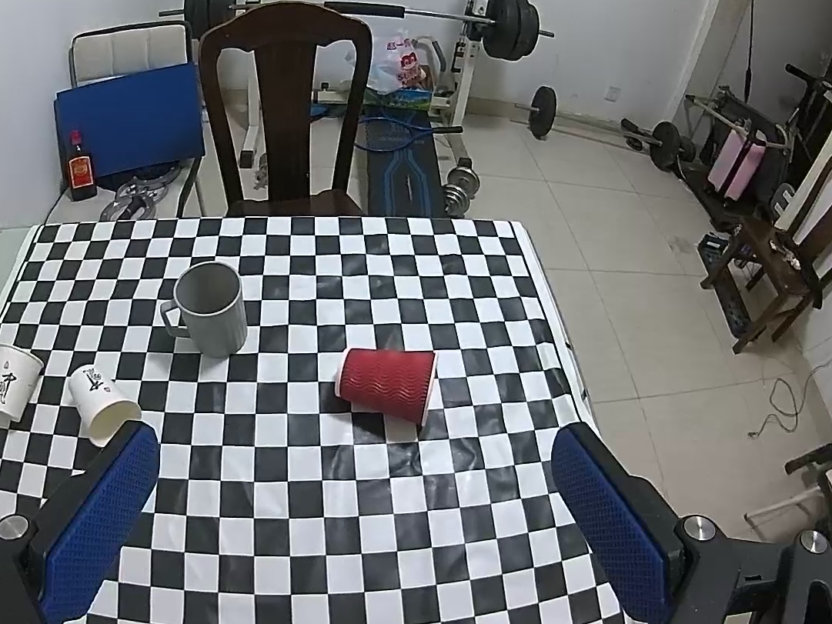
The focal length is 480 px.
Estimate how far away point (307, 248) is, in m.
0.73
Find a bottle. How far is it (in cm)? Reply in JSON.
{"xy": [81, 185], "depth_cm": 118.9}
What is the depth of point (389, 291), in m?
0.69
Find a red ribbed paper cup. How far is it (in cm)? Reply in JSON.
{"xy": [385, 380], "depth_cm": 51.8}
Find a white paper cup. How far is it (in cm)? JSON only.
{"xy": [103, 408], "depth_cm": 46.1}
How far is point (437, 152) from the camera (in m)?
2.13
